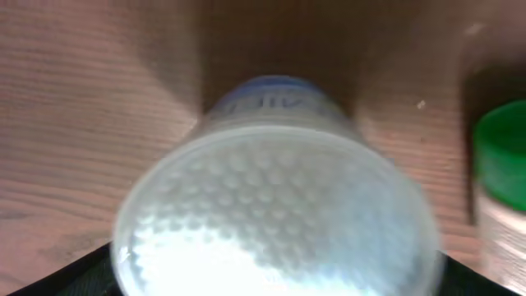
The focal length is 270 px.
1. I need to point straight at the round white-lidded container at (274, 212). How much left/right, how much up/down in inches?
right: 0.1 in; up: 1.1 in
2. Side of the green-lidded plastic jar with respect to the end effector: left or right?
right
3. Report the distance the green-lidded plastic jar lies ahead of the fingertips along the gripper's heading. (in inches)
1.1 in
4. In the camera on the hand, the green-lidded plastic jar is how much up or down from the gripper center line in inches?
up: 1.1 in
